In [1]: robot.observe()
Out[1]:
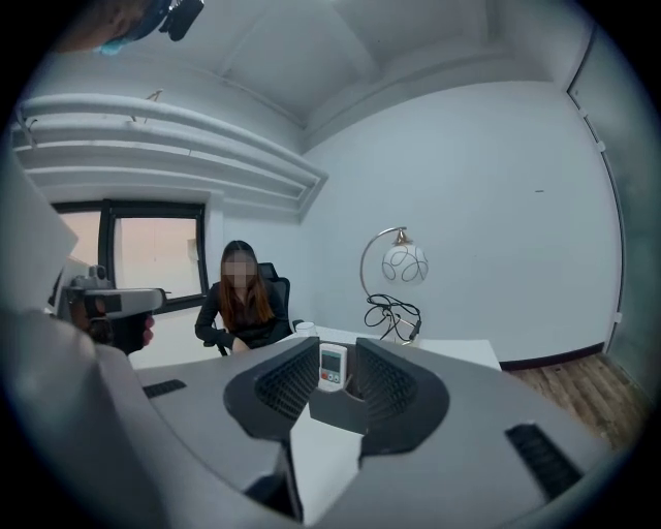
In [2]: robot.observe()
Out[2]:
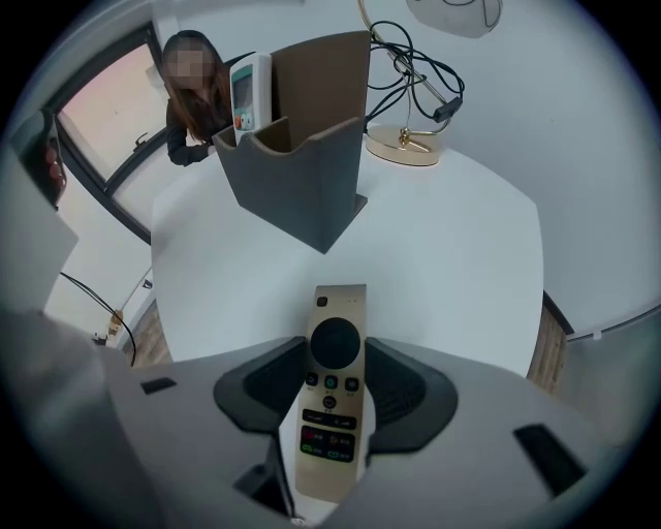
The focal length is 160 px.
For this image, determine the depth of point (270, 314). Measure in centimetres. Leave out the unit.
12.7
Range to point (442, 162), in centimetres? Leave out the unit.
23.2
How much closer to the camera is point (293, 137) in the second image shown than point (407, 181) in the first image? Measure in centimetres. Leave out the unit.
96.8
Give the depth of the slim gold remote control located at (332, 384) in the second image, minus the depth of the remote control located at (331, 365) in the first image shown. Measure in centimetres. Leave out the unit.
-17.5
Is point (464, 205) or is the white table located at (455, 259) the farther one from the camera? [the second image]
point (464, 205)
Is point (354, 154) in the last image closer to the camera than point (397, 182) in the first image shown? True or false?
true
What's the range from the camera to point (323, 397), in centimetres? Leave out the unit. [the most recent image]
9.4
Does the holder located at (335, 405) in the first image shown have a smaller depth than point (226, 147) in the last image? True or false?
false
